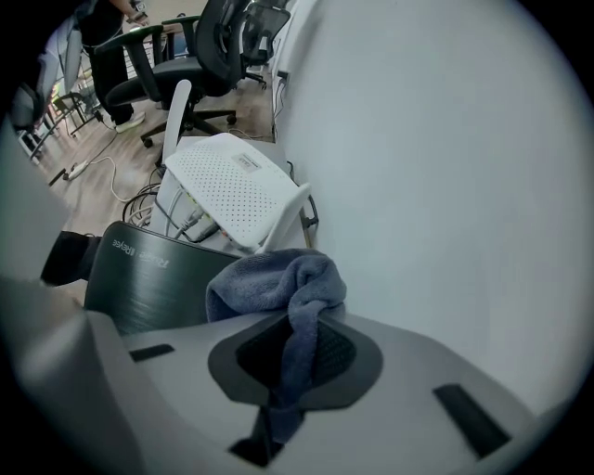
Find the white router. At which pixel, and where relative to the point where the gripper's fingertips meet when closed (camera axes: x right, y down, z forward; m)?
[237, 186], offset (-0.067, -0.114, 0.048)

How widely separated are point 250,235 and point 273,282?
6.4cm

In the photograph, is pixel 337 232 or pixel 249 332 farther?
pixel 337 232

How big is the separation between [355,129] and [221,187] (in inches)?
7.60

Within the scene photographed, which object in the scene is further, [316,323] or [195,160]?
[195,160]

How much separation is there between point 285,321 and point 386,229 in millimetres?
125

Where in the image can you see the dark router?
[157, 278]

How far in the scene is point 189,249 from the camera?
103mm

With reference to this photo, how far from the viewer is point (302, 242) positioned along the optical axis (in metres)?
0.206

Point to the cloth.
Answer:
(279, 284)

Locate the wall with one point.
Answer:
(445, 138)

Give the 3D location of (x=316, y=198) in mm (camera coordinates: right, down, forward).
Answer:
(34, -76, 273)

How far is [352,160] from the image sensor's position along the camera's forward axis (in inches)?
6.79

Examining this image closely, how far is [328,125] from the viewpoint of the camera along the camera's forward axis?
0.724 feet

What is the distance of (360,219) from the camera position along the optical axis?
0.538 ft

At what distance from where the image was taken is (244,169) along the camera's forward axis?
0.167m

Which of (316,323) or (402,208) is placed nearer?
(316,323)

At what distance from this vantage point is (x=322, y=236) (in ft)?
0.826

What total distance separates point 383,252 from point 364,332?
0.305ft

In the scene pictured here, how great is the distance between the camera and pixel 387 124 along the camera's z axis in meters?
0.112

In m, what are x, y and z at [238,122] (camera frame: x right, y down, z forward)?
(-0.431, -0.821, 0.799)
